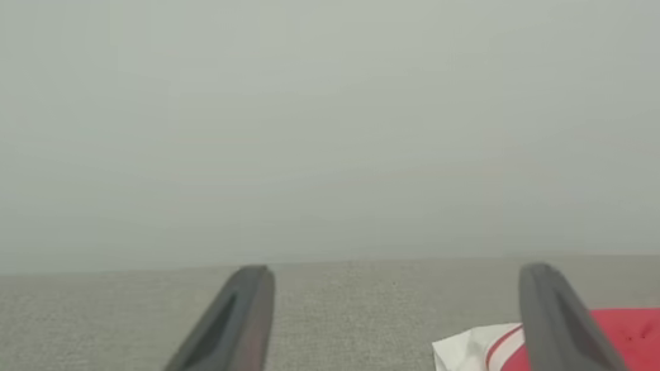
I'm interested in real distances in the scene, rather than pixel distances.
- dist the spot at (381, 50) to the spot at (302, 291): 0.279m.
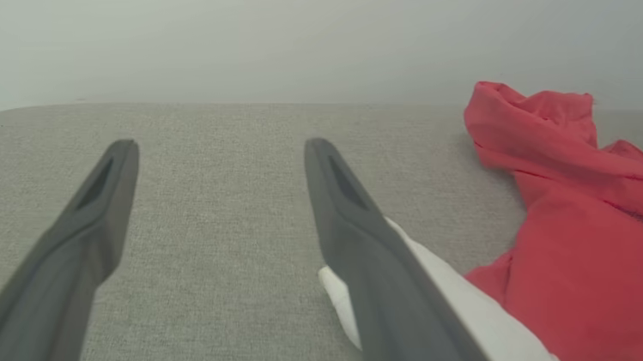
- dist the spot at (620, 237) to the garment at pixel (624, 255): 0.012m.
